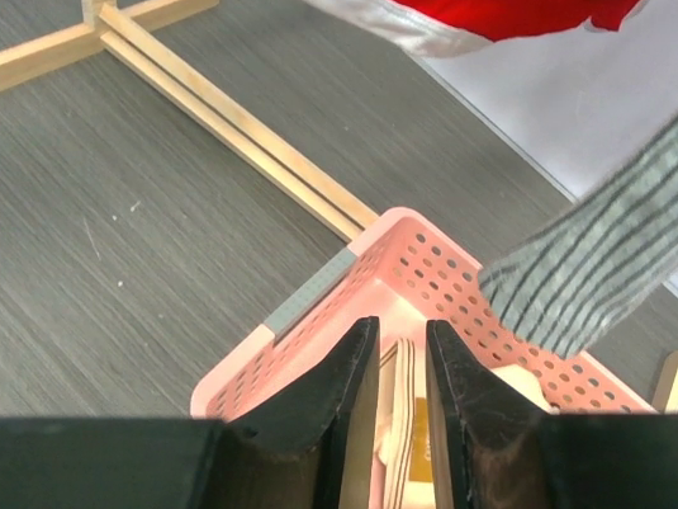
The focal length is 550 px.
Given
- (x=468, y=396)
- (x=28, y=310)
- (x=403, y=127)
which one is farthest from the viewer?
(x=403, y=127)

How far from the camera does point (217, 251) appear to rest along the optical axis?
17.15 inches

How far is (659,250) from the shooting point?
0.152 m

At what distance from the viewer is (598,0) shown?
0.252 m

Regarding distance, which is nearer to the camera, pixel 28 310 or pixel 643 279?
pixel 643 279

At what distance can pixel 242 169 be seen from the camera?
48.5cm

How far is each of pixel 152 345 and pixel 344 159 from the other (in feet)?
0.799

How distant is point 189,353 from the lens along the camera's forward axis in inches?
15.26

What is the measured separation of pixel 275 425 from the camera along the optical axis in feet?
0.253

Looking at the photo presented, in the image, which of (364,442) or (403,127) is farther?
(403,127)

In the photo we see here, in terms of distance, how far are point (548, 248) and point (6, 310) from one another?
0.345m

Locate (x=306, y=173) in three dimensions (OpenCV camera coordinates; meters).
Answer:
(-0.025, -0.065, 0.451)

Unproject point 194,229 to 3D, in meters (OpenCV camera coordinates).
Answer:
(-0.110, -0.019, 0.441)

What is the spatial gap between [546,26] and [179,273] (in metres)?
0.296

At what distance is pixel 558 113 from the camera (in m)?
0.580

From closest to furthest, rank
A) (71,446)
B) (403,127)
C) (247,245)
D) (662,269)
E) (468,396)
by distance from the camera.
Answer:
1. (71,446)
2. (468,396)
3. (662,269)
4. (247,245)
5. (403,127)

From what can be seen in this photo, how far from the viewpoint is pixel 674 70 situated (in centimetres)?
47.9

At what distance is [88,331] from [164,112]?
20.8 centimetres

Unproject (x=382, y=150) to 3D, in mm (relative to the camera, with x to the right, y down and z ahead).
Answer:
(44, -103, 546)

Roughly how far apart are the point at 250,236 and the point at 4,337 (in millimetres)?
174

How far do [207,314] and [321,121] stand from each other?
0.234m

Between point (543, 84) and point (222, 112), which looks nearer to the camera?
point (222, 112)

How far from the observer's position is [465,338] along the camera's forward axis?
17.03 inches
